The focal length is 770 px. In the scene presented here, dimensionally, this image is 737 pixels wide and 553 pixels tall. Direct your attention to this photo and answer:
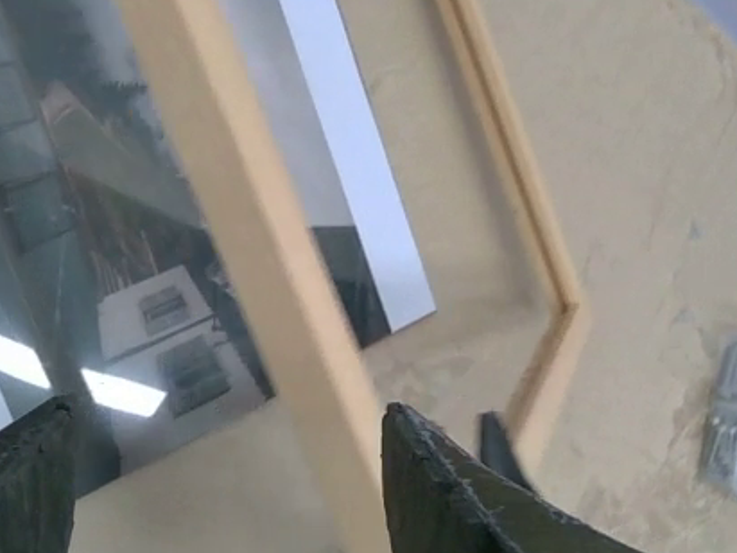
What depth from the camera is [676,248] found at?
0.654 metres

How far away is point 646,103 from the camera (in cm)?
63.7

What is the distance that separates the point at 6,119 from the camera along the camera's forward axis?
352 millimetres

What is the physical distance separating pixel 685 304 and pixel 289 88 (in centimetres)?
39.2

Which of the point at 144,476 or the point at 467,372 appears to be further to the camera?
the point at 467,372

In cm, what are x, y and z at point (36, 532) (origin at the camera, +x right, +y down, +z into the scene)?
(-4.9, 3.8, 10.8)

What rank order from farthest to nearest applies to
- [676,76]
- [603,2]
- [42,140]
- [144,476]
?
[676,76], [603,2], [144,476], [42,140]

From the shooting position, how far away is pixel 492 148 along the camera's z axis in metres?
0.537

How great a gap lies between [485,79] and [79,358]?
1.069 ft

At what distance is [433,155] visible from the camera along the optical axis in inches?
20.02

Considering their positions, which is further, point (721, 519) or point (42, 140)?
point (721, 519)

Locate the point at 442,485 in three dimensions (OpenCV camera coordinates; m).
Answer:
(0.009, 0.027, 0.101)

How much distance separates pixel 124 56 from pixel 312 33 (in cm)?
11.8

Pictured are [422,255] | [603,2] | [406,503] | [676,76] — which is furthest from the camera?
[676,76]

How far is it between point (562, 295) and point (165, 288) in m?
0.298

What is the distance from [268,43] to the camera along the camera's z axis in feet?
1.431

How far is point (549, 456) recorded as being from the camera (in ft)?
1.856

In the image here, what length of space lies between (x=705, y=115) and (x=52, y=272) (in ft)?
1.819

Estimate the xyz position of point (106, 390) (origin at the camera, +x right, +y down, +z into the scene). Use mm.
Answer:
(-133, 58, 376)

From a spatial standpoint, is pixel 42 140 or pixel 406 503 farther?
pixel 42 140

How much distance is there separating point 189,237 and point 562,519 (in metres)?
0.338

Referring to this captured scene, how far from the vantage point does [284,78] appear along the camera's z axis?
1.448ft

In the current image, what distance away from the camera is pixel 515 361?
547mm
